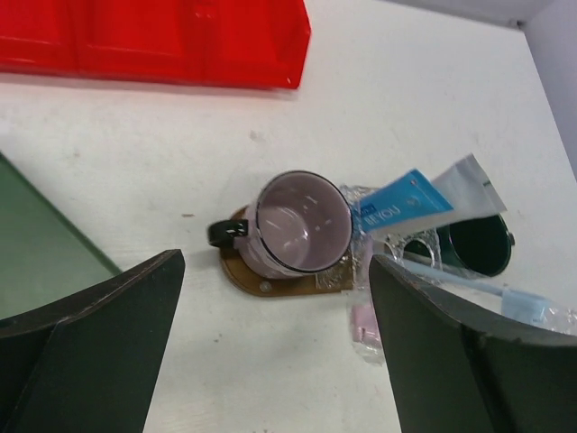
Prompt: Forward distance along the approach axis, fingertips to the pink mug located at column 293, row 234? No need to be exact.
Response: 148 mm

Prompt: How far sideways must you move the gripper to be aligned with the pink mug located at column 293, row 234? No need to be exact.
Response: 10 mm right

